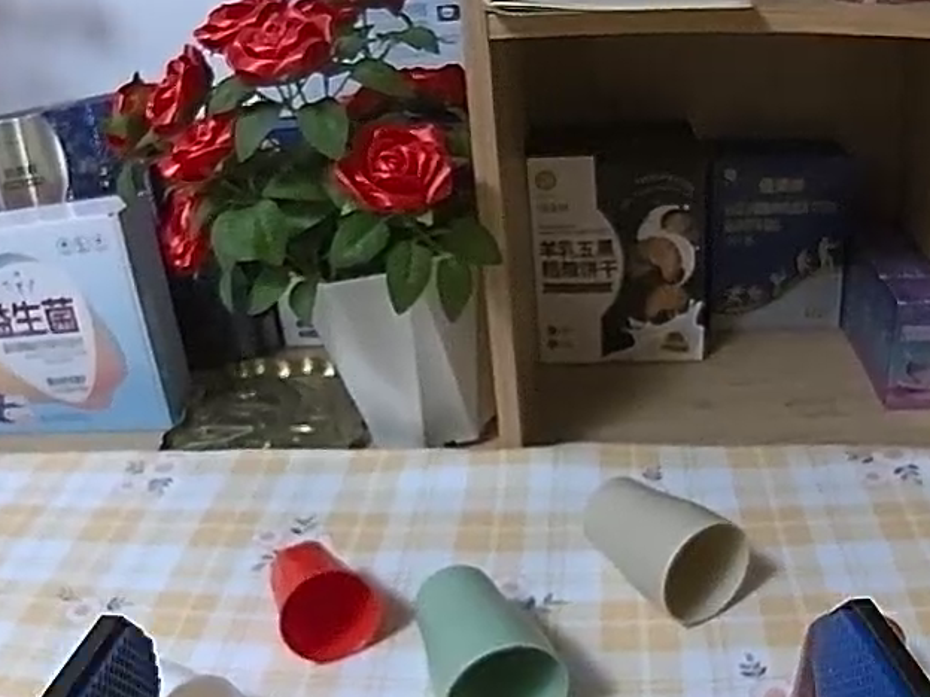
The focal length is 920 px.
Input: Which would survive longer if the image were gradually cropped from the left: the red cup at (331,611) or the beige cup at (687,557)?
Output: the beige cup
Input: If the green cup at (473,651) is dragged toward the beige cup at (687,557), which side of the green cup at (473,651) leads, left or right?
Output: right
Input: Which direction, right or left as seen in the image, should the red cup at (331,611) be nudged to get it closer to the green cup at (473,651)?
Output: right
